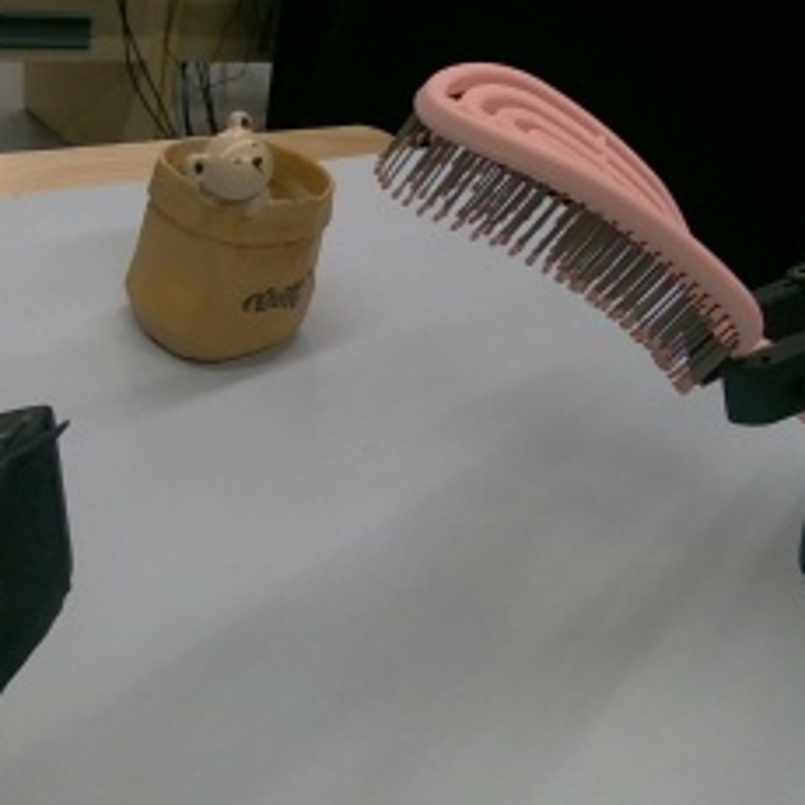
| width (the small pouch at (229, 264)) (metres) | 0.08 |
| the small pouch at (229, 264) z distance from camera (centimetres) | 31 |
